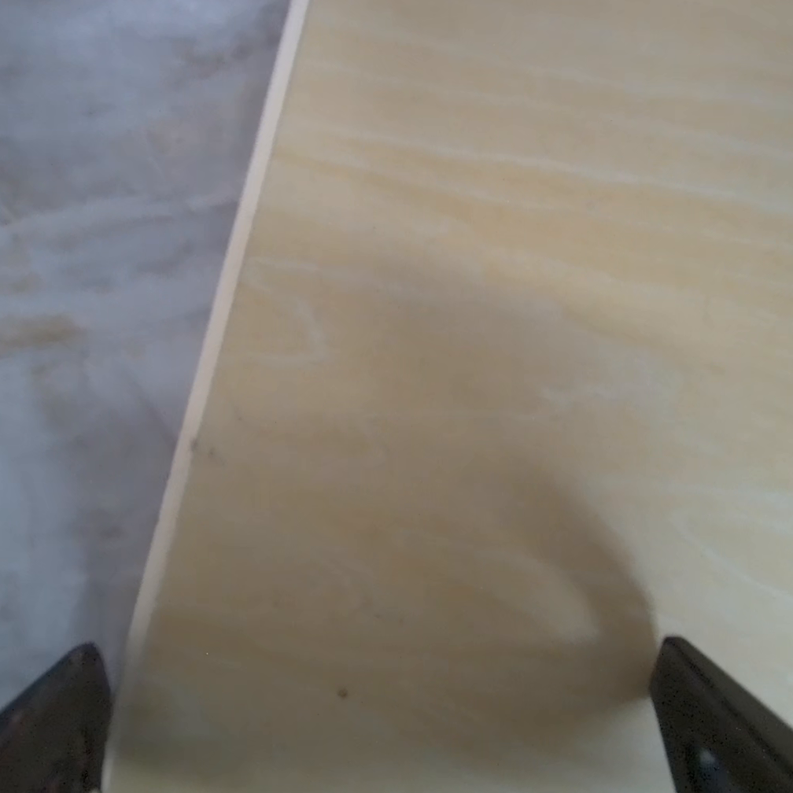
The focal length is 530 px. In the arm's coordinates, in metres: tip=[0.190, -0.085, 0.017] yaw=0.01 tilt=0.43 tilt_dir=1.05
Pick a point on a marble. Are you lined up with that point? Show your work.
Marble: pixel (684, 339)
Spot straight below the gripper: (389, 670)
Offset right in the image ≈ 0.057 m
Offset up in the image ≈ 0.055 m
Image right, in the arm's axes = (cos(yaw), sin(yaw)) = (cos(0.01), sin(0.01)) = (1.000, 0.010)
Image up, in the arm's axes = (-sin(yaw), cos(yaw)) = (-0.010, 1.000)
Move = offset right · image right + offset up · image up = 0.057 · (1.000, 0.010) + 0.055 · (-0.010, 1.000) = (0.056, 0.056) m
Target = tip + move = (0.190, -0.085) + (0.056, 0.056) = (0.246, -0.029) m
Length of the move = √(0.056² + 0.056²) = 0.079 m
Lined up (within 0.02 m)? 0.079 ≥ 0.02, so no
